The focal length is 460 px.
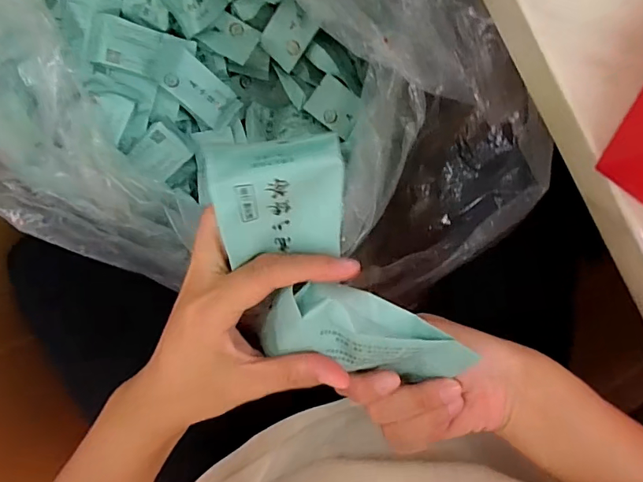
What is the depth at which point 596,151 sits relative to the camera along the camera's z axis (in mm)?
285

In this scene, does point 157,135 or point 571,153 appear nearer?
point 571,153

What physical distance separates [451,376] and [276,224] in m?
0.137

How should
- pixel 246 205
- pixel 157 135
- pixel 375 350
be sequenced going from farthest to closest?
1. pixel 157 135
2. pixel 375 350
3. pixel 246 205

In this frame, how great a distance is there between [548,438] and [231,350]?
19.9 centimetres

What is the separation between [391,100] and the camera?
500 mm

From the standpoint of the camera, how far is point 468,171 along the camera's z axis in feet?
1.770

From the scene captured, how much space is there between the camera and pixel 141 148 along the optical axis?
584mm

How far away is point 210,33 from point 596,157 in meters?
0.503

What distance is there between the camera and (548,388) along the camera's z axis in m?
0.274

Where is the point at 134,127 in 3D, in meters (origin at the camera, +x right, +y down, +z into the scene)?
(-0.237, -0.144, 0.597)

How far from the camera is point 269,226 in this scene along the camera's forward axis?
21.3cm

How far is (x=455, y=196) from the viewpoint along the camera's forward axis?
54.8 centimetres

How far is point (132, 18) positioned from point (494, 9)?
453mm

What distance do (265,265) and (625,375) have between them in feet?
1.728

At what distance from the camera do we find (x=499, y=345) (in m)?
0.272

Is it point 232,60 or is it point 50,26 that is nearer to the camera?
point 50,26

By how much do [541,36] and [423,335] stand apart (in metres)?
0.205

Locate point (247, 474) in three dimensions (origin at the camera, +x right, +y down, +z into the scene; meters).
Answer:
(-0.062, 0.197, 0.391)

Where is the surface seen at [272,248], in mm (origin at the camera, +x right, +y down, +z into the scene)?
(-24, 4, 226)

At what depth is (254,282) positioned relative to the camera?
0.223 metres

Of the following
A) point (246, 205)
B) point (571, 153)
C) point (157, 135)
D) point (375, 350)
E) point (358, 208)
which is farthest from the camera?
point (157, 135)

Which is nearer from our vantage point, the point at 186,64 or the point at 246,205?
the point at 246,205
